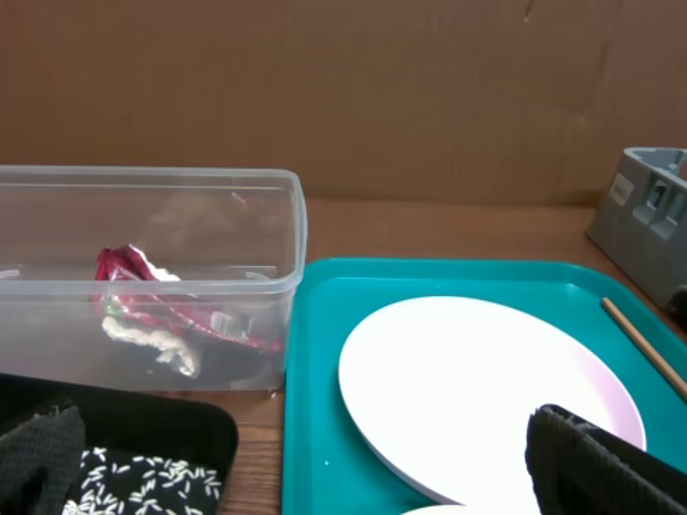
Q1. Based on this photo, what's the distance between the cardboard wall at <276, 86> and the spot at pixel <568, 273>? Don't use digits.
A1. thirty-eight centimetres

Q2. Using depth, how far is the spot at pixel <89, 266> from the spot at pixel <234, 435>? Don't use digits.
A2. twenty-eight centimetres

Q3. Judging from the image, how far is the spot at pixel <53, 484> from the spot at pixel <43, 229>? Don't use digits.
A3. forty-one centimetres

